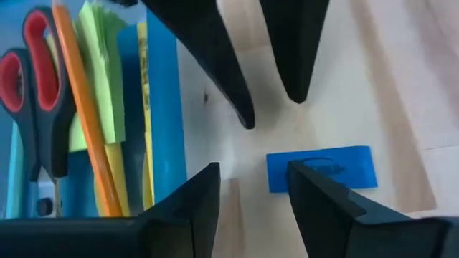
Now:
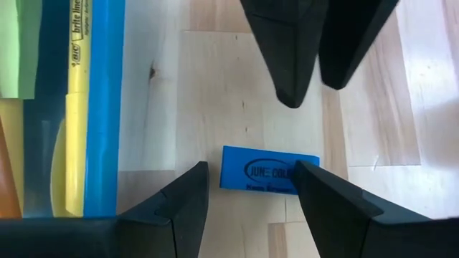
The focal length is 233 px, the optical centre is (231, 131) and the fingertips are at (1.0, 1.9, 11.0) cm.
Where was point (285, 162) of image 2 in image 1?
[330, 158]
